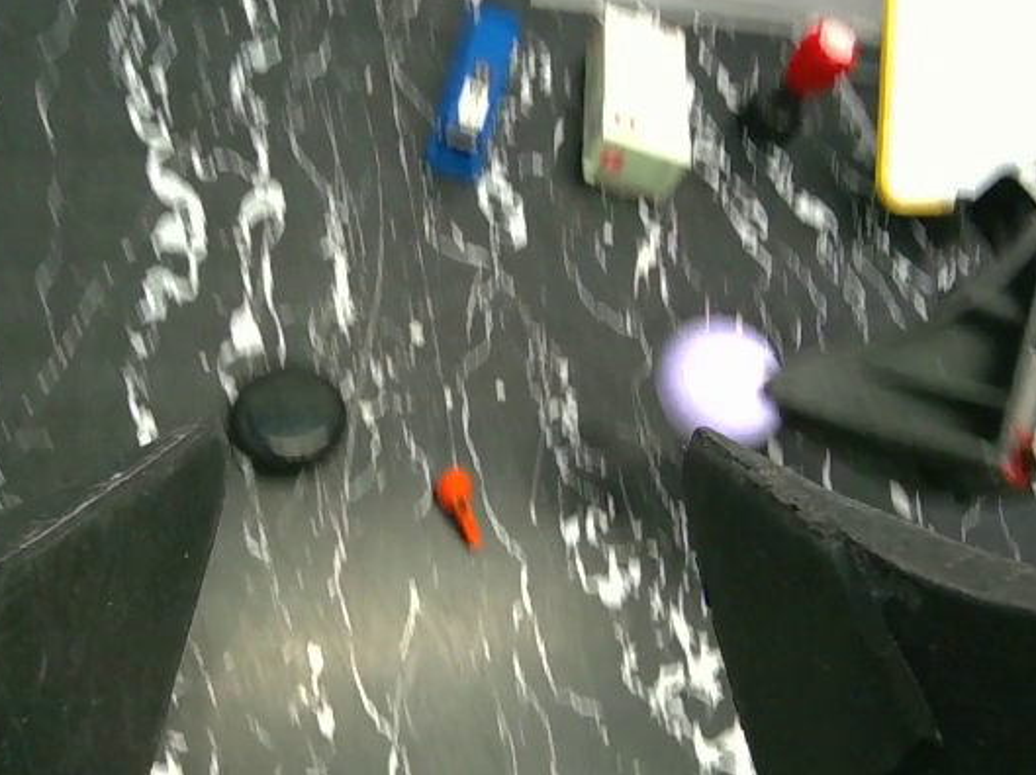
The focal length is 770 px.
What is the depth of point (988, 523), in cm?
41.8
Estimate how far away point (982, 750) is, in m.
0.065
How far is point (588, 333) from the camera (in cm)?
40.3
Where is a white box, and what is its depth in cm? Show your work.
Location: (637, 94)
Opposite edges: (584, 100), (689, 104)
Size in the image = √((689 − 584)² + (104 − 100)²) = 105 px
Physical size ≈ 6.3 cm
Depth = focal length × physical size / size in the image = 770 × 6.3 / 105 = 46.2 cm
